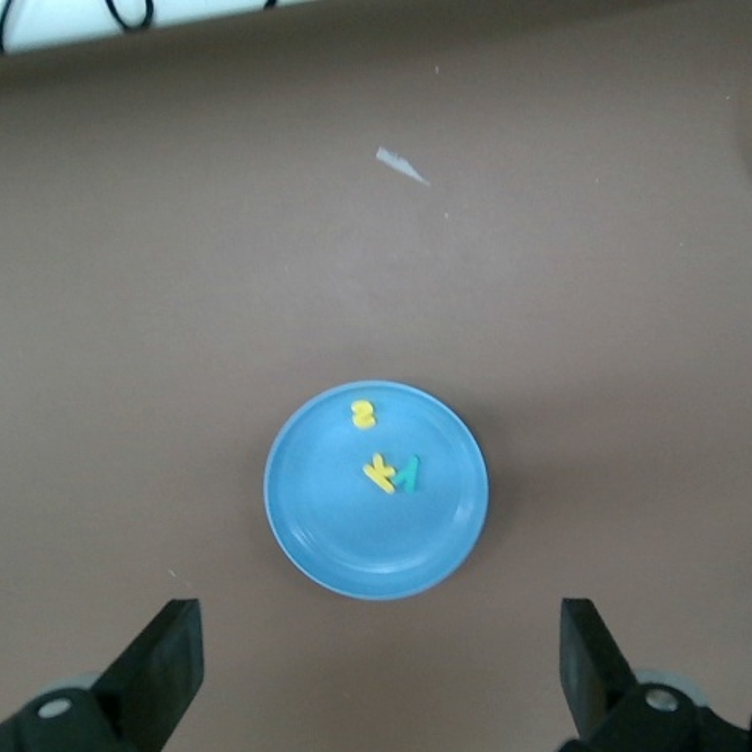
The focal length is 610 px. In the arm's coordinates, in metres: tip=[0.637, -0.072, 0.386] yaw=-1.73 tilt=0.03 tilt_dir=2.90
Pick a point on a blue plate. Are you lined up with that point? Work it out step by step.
Blue plate: at (376, 492)
Going straight down, the gripper lands at: (411, 402)
Offset right in the picture ≈ -0.034 m
Offset up in the picture ≈ -0.084 m
Picture right, in the arm's axes = (cos(yaw), sin(yaw)) = (cos(-1.73), sin(-1.73)) = (-0.159, -0.987)
Picture up, in the arm's axes = (-sin(yaw), cos(yaw)) = (0.987, -0.159)
Move = offset right × picture right + offset up × picture up = -0.034 × (-0.159, -0.987) + (-0.084) × (0.987, -0.159) = (-0.078, 0.047) m
Goal = tip + move = (0.637, -0.072) + (-0.078, 0.047) = (0.559, -0.025) m
Distance to move = √((-0.078)² + 0.047²) = 0.091 m
Lined up (within 0.02 m)? 0.091 ≥ 0.02, so no
